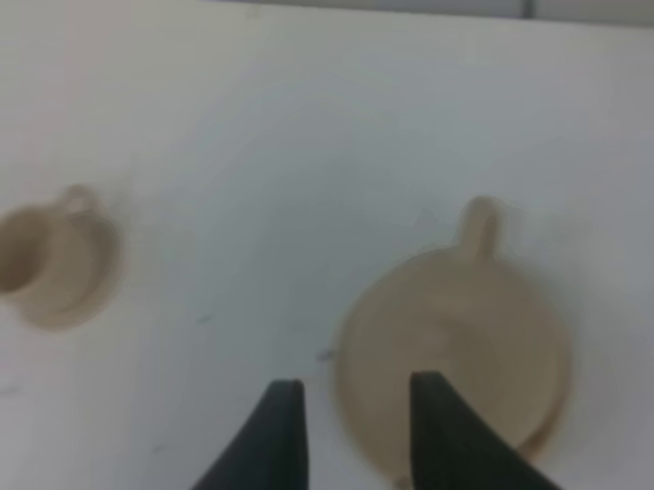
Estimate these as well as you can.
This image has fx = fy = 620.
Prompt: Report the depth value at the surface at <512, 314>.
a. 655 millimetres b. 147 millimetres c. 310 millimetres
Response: c

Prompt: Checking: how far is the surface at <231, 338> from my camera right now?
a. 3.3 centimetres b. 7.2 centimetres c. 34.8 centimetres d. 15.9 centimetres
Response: c

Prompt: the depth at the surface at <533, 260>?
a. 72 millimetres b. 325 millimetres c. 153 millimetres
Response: b

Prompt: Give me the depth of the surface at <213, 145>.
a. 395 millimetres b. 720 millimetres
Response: a

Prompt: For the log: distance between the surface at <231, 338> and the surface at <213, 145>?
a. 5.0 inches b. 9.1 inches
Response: a

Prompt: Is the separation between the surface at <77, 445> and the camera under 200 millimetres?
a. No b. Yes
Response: a

